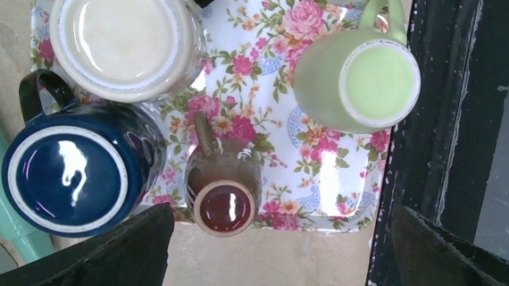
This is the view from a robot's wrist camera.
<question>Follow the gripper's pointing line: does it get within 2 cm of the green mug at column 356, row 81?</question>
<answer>no</answer>
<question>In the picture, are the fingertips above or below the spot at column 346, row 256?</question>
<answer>above</answer>
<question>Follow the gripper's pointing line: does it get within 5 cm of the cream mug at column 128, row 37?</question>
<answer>no</answer>
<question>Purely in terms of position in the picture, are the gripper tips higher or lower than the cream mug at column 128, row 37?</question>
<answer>lower</answer>
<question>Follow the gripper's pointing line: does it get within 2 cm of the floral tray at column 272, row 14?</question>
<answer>no</answer>
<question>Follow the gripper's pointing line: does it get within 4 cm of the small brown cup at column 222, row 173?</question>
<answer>no</answer>
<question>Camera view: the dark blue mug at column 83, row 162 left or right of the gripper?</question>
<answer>left</answer>
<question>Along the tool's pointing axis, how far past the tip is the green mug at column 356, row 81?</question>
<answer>approx. 4.5 in</answer>
